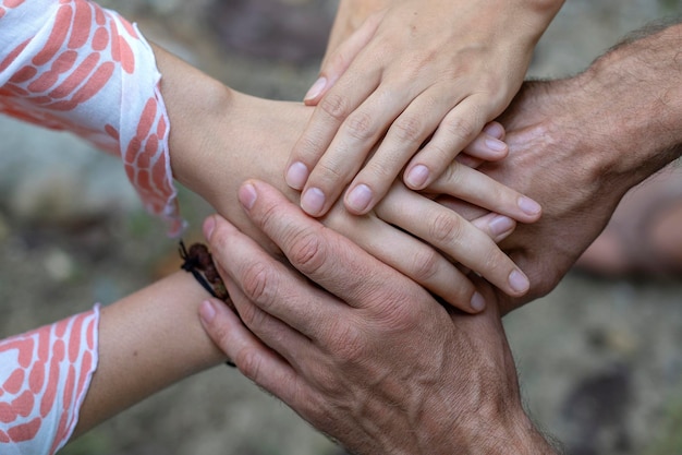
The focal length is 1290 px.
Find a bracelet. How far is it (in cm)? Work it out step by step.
Location: (206, 274)
Opposite edges: (181, 240), (235, 367)
Span in pixels = sqrt((235 - 181)**2 + (367 - 240)**2) = 138 px
Actual span ~ 6.2 cm
Distance = focal length * actual span / span in pixels = 1290 * 6.2 / 138 = 58.0 cm
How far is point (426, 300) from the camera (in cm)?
54.9
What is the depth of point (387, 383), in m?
0.550
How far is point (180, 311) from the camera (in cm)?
57.6
